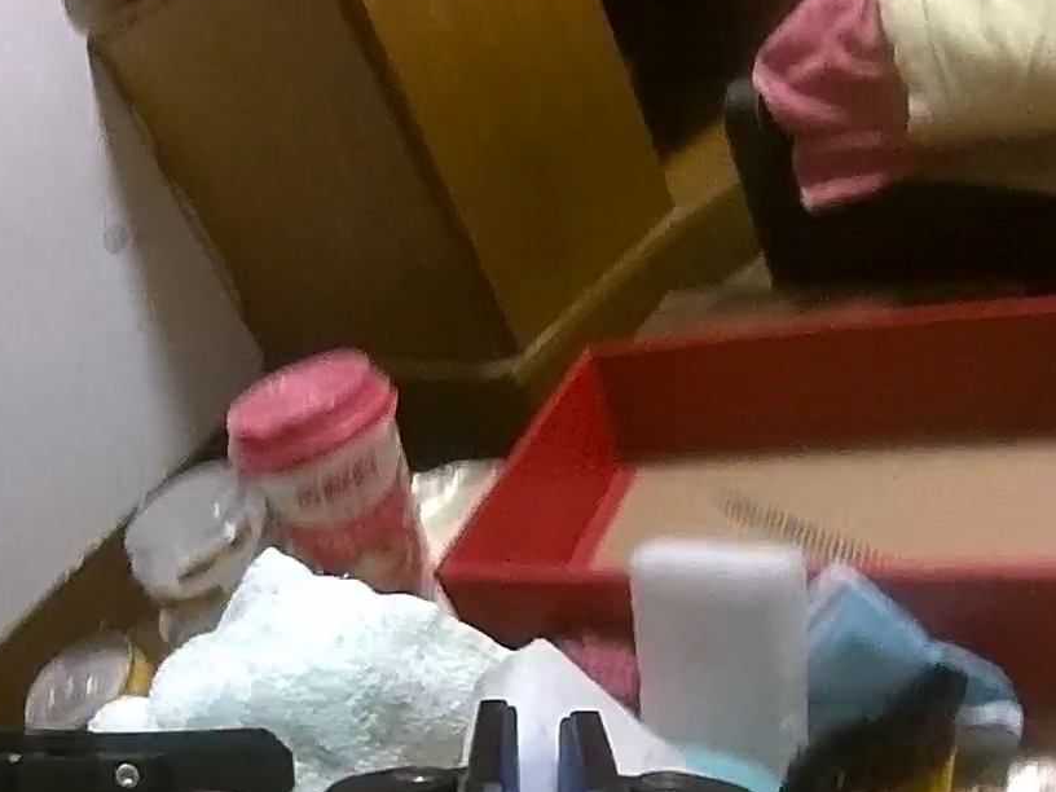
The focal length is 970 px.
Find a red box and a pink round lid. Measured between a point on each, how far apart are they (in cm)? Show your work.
Red box: at (876, 381), depth: about 46.0 cm
Pink round lid: at (308, 409), depth: about 41.1 cm
Difference across the image: about 27.1 cm
Depth difference = 46.0 - 41.1 = 4.9 cm
Distance = sqrt(difference across the image^2 + depth difference^2) = sqrt(27.1^2 + 4.9^2) = 27.5 cm
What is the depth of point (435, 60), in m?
0.845
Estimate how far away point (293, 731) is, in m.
0.243
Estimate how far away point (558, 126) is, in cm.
98.3
